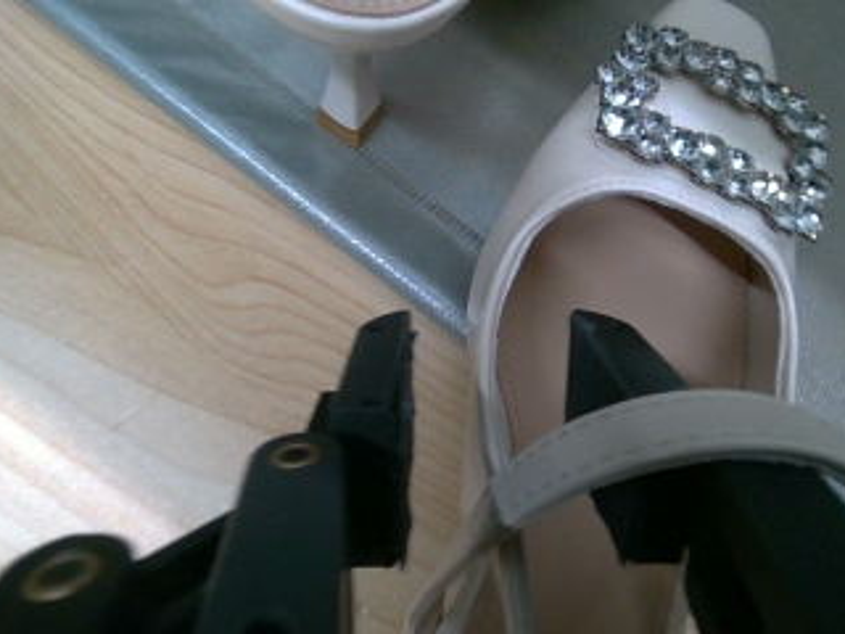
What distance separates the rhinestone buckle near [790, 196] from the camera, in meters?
0.123 meters

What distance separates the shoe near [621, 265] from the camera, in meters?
0.163 meters

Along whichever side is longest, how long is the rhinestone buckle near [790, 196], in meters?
0.057 meters

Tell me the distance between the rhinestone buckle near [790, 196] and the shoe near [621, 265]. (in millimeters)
48 millimeters

